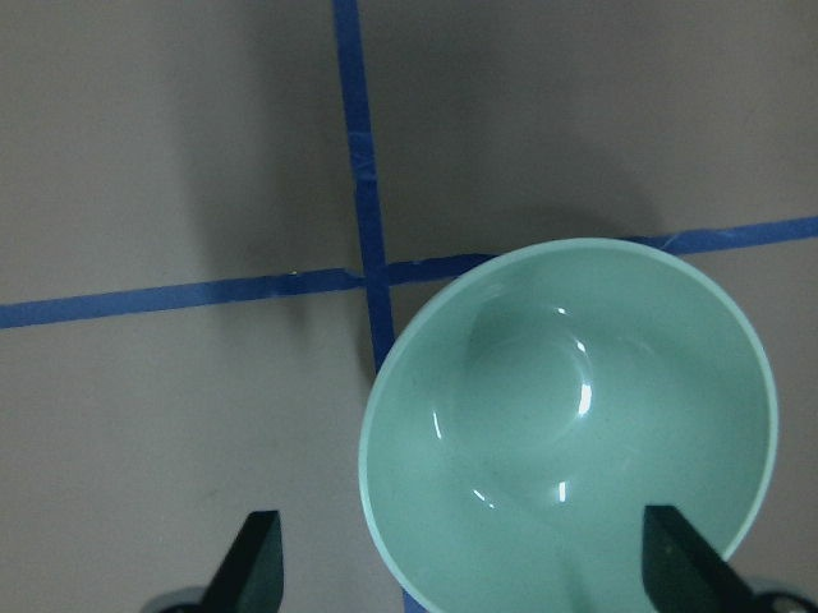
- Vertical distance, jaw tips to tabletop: 4.2 inches
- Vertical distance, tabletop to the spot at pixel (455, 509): 1.0 inches
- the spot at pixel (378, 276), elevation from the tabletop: 0.0 inches
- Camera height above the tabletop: 9.9 inches
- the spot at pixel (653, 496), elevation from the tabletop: 1.7 inches
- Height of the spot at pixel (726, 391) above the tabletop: 2.4 inches
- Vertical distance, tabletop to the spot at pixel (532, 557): 1.6 inches
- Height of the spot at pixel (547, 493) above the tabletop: 0.7 inches
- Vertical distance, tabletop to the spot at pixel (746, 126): 0.0 inches
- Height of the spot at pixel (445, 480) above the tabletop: 0.8 inches
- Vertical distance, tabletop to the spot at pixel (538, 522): 1.0 inches
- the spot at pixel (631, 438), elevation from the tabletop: 1.0 inches
